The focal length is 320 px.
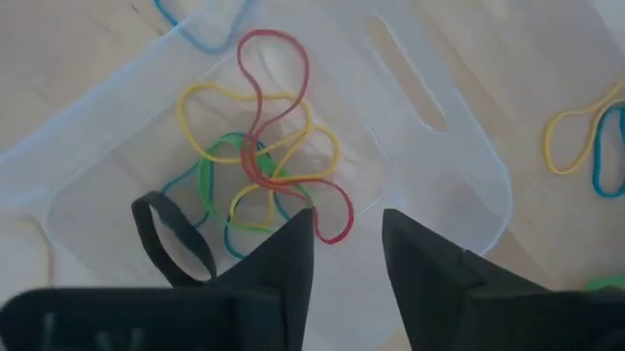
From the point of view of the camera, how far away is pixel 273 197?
180mm

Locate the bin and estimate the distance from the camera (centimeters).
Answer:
(459, 155), 20.4 centimeters

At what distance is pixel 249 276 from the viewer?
0.061 metres

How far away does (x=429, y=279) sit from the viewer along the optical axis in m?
0.072

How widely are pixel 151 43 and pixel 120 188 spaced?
77 millimetres

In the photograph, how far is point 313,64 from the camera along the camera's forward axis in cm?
17.7

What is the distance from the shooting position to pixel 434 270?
0.070 meters

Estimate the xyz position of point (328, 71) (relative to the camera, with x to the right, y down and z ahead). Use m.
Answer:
(0.010, -0.058, 0.179)

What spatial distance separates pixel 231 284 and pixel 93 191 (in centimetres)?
14.6

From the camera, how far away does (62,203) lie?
0.534 feet

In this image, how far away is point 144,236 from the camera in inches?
6.18

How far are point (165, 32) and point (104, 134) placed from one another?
6.1 cm

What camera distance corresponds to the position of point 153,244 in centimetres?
15.9

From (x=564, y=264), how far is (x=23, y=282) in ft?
1.136

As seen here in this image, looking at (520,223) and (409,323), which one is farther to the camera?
(520,223)

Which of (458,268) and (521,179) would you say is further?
(521,179)

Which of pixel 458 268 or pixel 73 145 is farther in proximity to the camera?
pixel 73 145

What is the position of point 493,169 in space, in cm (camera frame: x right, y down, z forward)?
(12.2, -0.4, 21.0)
